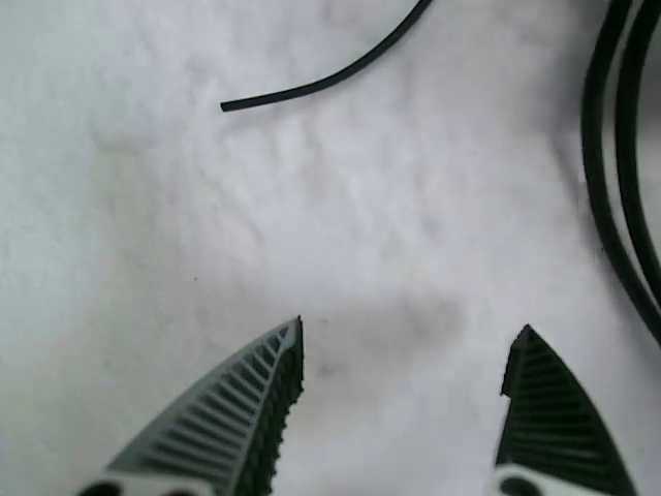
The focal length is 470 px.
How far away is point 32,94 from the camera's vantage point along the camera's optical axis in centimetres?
16.0

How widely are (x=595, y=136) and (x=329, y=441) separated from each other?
0.11 meters

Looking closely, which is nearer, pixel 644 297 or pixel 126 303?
pixel 644 297

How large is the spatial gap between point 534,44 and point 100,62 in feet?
0.43

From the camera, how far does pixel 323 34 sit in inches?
5.47

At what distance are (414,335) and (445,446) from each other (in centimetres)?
3.3

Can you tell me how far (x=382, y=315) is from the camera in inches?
5.41

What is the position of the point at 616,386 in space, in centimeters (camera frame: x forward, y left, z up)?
(12.6, -7.9, -3.9)

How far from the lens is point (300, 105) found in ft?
0.46

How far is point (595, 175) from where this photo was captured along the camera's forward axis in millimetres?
121

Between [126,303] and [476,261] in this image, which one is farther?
[126,303]

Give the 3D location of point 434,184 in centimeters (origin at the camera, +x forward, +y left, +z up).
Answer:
(13.3, -3.2, 1.6)

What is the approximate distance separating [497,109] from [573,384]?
74 mm

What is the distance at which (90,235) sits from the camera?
0.16 metres

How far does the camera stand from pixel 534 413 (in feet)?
0.30

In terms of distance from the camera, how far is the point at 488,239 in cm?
13.1

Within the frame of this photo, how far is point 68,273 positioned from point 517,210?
0.470 feet

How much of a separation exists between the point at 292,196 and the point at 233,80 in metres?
0.04

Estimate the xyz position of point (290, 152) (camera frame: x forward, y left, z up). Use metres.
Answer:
(0.142, 0.009, 0.027)

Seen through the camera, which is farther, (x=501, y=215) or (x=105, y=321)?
(x=105, y=321)

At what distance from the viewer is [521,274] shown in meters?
0.13
